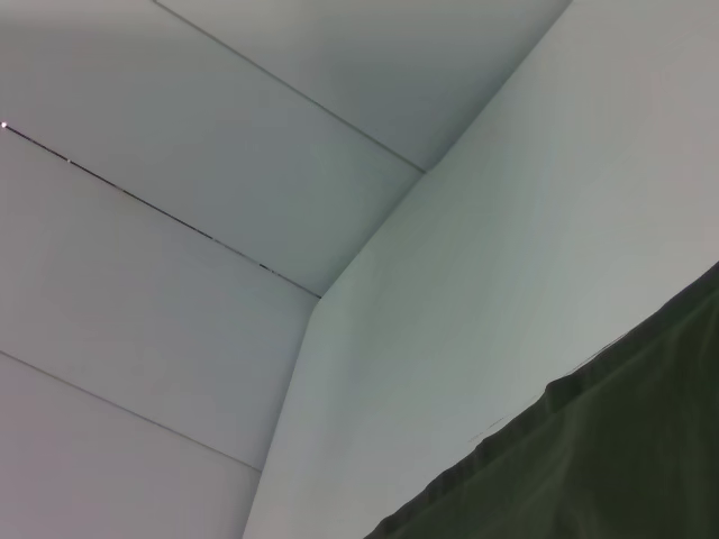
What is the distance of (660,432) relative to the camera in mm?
369

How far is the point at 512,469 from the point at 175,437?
69.2cm

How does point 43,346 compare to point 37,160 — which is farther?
point 37,160

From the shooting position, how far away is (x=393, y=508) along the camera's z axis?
0.603 m

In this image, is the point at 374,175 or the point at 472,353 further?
the point at 374,175

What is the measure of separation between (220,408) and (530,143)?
0.652m

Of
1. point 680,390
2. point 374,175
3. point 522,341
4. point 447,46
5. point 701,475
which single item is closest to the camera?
point 701,475

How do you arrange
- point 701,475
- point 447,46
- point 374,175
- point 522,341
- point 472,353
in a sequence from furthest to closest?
point 374,175 > point 447,46 > point 472,353 > point 522,341 > point 701,475

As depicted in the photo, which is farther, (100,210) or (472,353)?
(100,210)

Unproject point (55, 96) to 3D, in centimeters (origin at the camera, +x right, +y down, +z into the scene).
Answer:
(-49.4, -28.0, 109.2)

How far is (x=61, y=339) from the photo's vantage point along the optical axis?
3.365 ft

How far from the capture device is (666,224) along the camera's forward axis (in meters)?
0.456

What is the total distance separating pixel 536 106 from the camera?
31.07 inches

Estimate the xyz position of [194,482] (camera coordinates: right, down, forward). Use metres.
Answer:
(-0.253, 0.311, 1.011)

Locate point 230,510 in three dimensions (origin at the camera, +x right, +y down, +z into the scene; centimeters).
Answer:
(-20.1, 35.4, 101.6)

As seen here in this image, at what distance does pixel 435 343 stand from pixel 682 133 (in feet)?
1.024

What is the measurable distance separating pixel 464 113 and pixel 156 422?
0.650 metres

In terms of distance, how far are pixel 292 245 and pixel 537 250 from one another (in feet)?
2.286

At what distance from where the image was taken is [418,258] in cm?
89.5

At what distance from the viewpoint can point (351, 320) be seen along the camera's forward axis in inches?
41.11

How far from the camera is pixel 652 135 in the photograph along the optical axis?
0.529 meters

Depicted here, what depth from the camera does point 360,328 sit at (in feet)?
3.211

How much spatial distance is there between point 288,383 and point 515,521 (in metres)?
0.782
